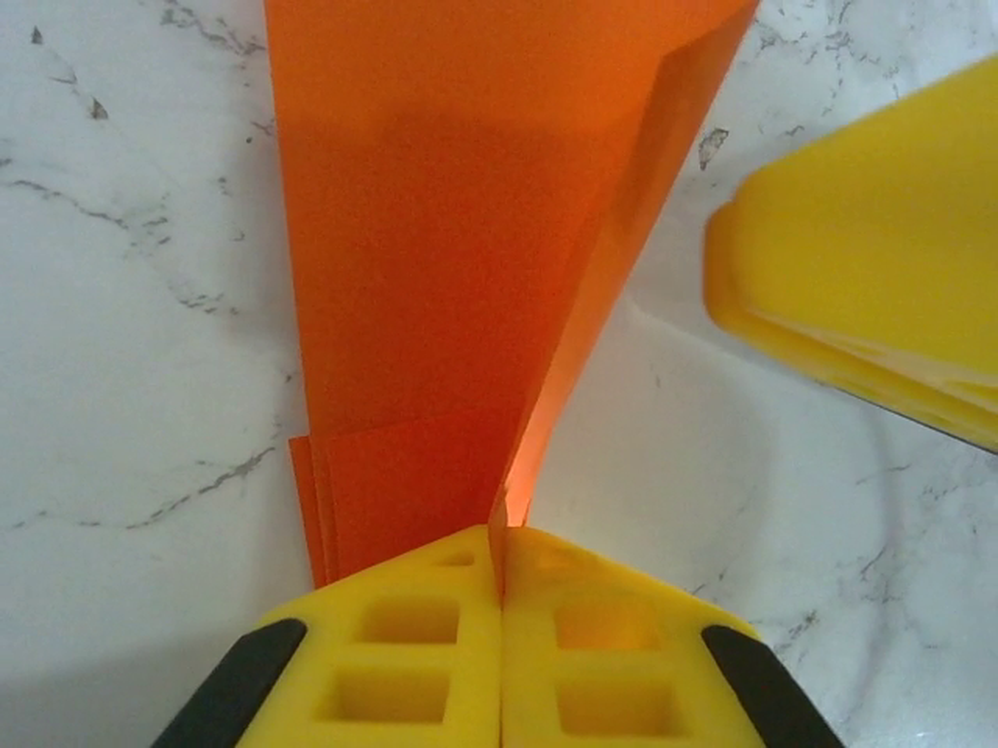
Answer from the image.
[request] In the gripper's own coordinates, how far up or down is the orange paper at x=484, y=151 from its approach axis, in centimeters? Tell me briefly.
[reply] It's 5.4 cm up.
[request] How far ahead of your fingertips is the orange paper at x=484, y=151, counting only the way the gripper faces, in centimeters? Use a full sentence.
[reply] The fingertips would draw even with the orange paper at x=484, y=151 after a forward move of 4.0 cm.
